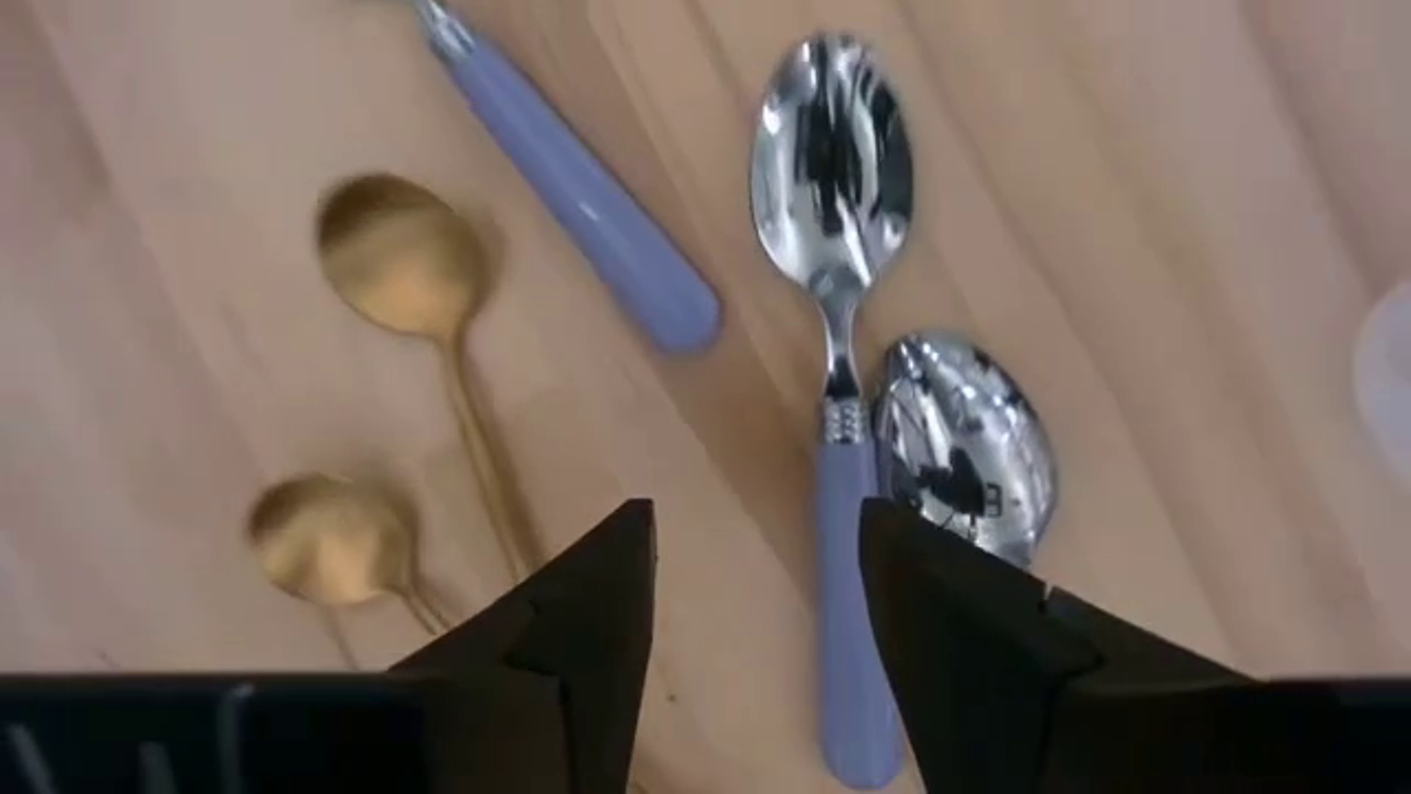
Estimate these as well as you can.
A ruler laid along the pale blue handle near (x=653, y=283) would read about 8.9 cm.
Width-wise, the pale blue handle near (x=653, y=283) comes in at 1.6 cm.
